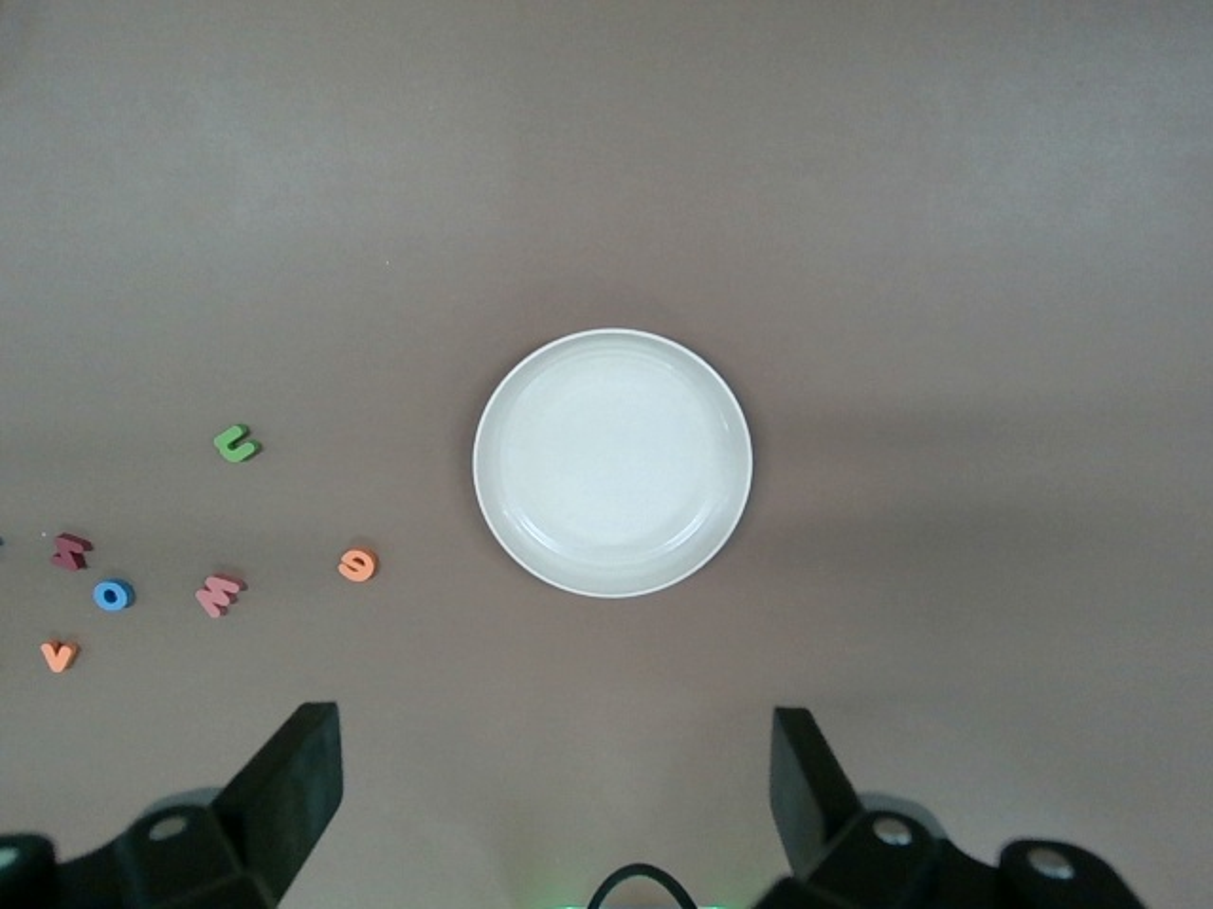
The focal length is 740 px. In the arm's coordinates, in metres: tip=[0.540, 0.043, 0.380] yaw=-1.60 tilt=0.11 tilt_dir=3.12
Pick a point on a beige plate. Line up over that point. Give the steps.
Beige plate: at (611, 464)
Going straight down, the gripper lands at: (590, 420)
Error right in the picture: about 0.015 m
Error up in the picture: about -0.035 m
Picture right, in the arm's axes = (cos(yaw), sin(yaw)) = (cos(-1.60), sin(-1.60)) = (-0.029, -1.000)
Picture up, in the arm's axes = (-sin(yaw), cos(yaw)) = (1.000, -0.029)
Move = error right * picture right + error up * picture up = 0.015 * (-0.029, -1.000) + (-0.035) * (1.000, -0.029) = (-0.035, -0.014) m
New position = tip + move = (0.540, 0.043) + (-0.035, -0.014) = (0.505, 0.029) m
Distance to move = sqrt((-0.035)^2 + (-0.014)^2) = 0.038 m
Lined up before the move (within 0.02 m)? 0.038 >= 0.02, so no
